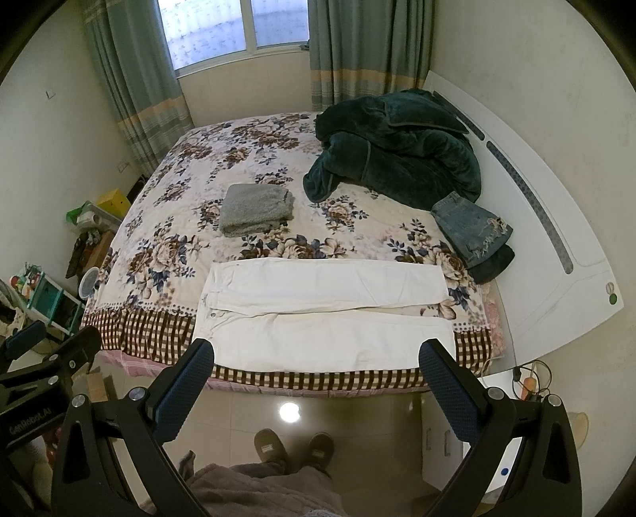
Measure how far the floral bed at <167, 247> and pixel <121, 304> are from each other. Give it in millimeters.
~334 millimeters

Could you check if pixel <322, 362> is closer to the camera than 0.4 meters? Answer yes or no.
no

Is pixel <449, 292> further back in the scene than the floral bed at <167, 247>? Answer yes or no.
no

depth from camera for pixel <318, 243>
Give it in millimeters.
~912 millimeters

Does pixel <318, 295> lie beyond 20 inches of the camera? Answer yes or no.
yes

